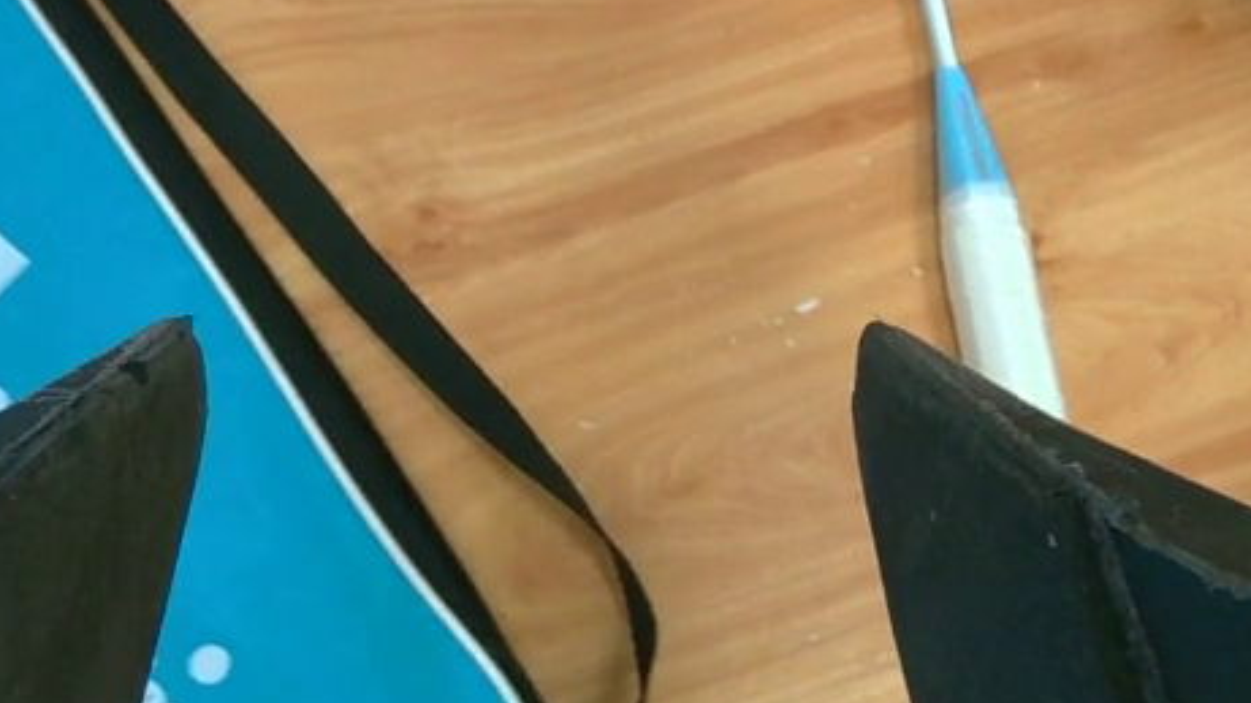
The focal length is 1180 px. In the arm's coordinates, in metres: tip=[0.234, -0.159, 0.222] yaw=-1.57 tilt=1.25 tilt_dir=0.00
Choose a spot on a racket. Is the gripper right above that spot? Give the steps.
Racket: pixel (1018, 346)
Spot straight below the gripper: (523, 520)
Error right in the picture ≈ 0.149 m
Error up in the picture ≈ 0.051 m
Picture right, in the arm's axes = (cos(yaw), sin(yaw)) = (cos(-1.57), sin(-1.57)) = (0.001, -1.000)
Picture up, in the arm's axes = (-sin(yaw), cos(yaw)) = (1.000, 0.001)
Move = error right × picture right + error up × picture up = 0.149 × (0.001, -1.000) + 0.051 × (1.000, 0.001) = (0.051, -0.149) m
Target = tip + move = (0.234, -0.159) + (0.051, -0.149) = (0.285, -0.308) m
Length of the move = √(0.051² + (-0.149)²) = 0.157 m
Lined up (within 0.02 m)? 0.157 ≥ 0.02, so no
